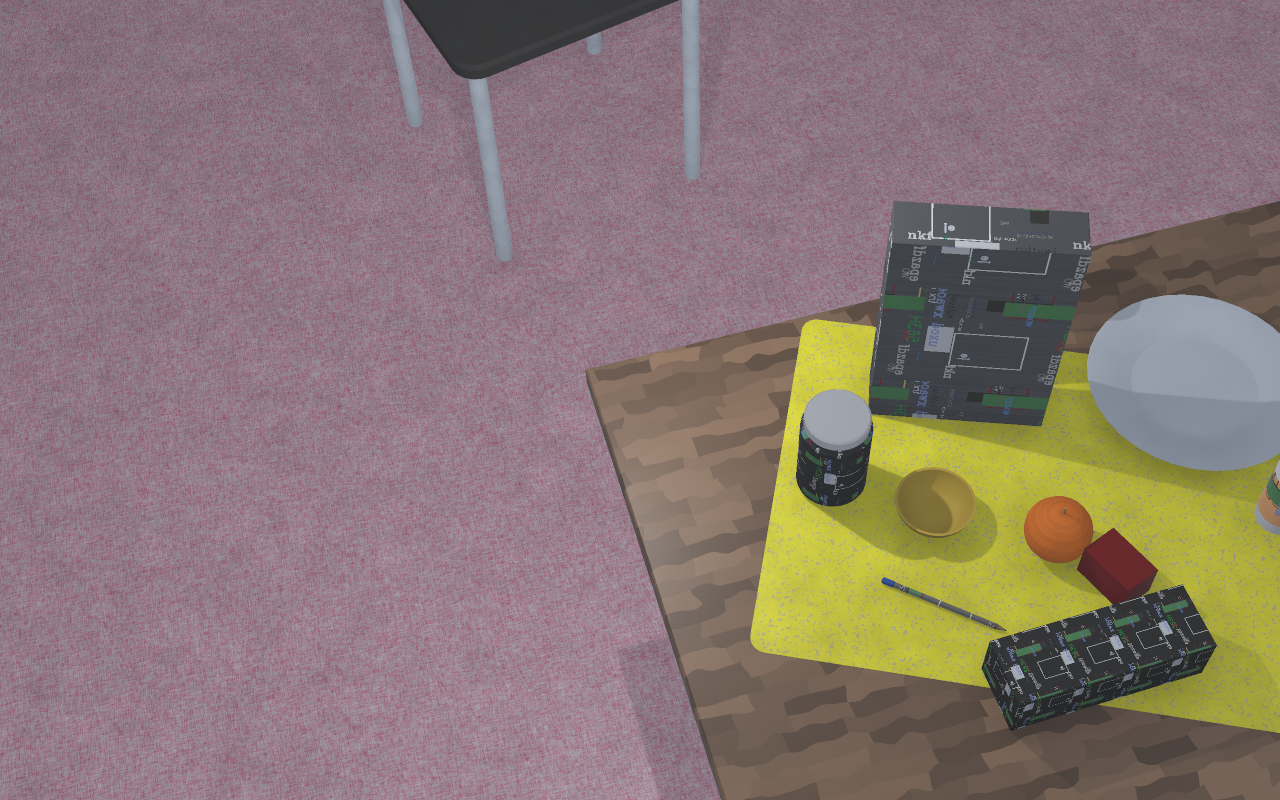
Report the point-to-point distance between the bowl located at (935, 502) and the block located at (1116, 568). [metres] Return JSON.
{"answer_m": 0.21}

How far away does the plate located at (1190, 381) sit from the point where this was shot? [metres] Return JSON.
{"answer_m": 1.87}

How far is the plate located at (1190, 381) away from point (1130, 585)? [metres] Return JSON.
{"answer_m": 0.31}

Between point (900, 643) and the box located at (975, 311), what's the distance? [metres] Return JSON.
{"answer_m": 0.35}

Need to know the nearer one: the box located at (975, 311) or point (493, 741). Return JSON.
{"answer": "box located at (975, 311)"}

